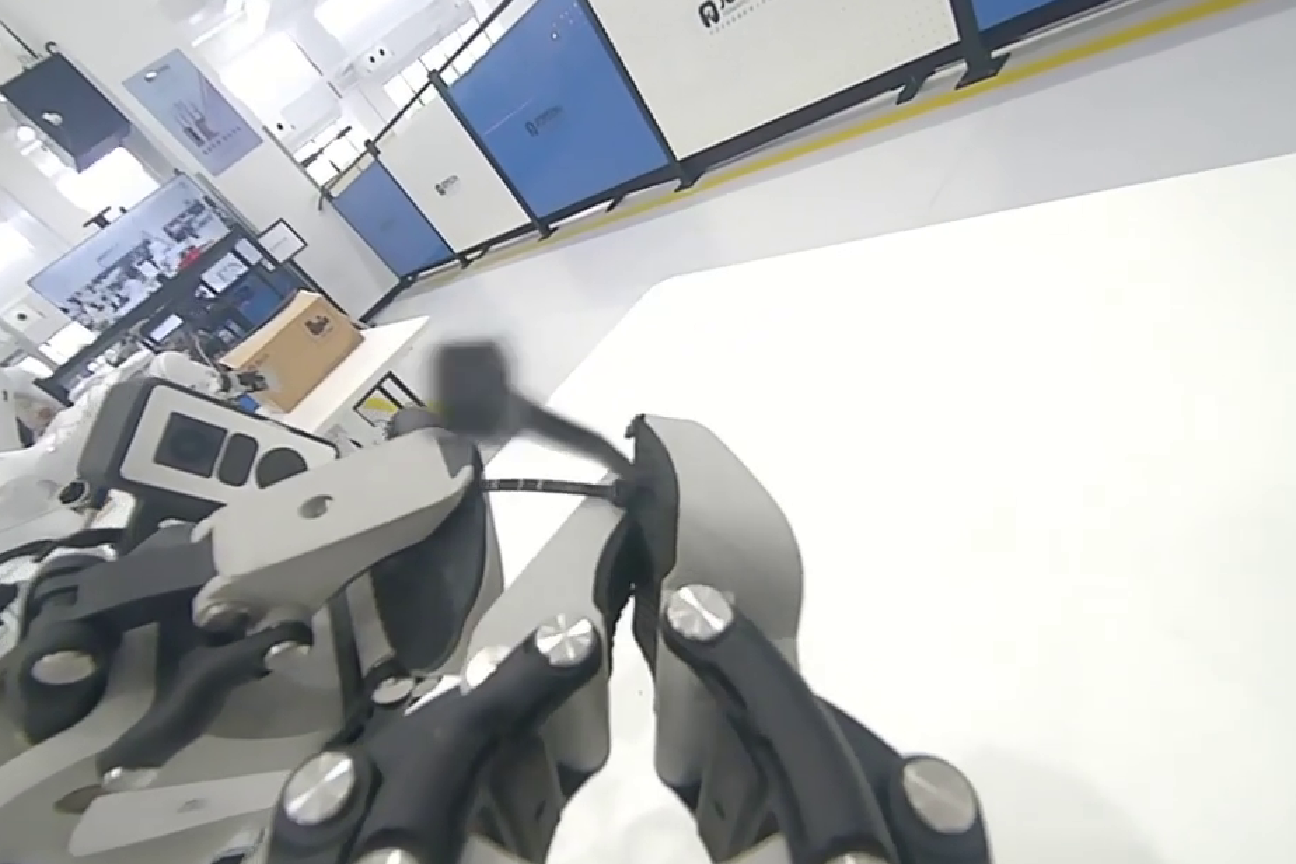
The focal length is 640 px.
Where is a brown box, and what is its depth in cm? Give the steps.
Position in the image: (314, 335)
Edge pixels: (269, 322), (323, 378)
Apparent size = √((323 − 269)² + (378 − 322)²) = 78 px
Real size ≈ 17.7 cm
Distance from the camera = focal length × real size ÷ apparent size = 640 × 17.7 ÷ 78 = 145.2 cm
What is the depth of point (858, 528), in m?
0.311
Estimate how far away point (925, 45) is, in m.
2.097
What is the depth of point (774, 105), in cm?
249.4
